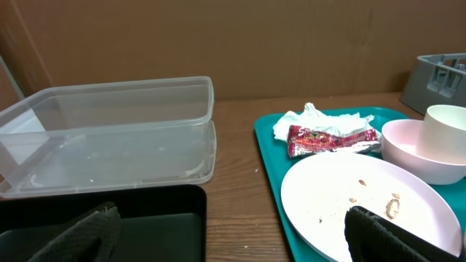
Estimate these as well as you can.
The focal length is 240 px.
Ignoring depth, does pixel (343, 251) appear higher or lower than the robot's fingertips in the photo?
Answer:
lower
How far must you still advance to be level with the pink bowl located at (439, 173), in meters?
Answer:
0.174 meters
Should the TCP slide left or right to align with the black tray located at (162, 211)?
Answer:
left
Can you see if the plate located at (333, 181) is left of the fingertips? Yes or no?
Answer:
no
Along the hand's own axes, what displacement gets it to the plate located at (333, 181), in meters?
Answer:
right 0.138 meters, then down 0.134 meters, then forward 0.193 meters
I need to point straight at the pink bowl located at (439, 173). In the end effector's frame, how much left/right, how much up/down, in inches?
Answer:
right 10.3 inches, then down 4.2 inches
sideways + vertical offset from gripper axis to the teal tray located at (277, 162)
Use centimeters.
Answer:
right 6.9 centimeters, then down 14.0 centimeters
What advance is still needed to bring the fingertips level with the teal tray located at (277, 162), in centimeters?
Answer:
25.0 centimeters
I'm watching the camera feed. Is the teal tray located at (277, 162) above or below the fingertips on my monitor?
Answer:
above
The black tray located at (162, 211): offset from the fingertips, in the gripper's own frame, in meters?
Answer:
left 0.091 meters, then down 0.151 meters, then forward 0.154 meters
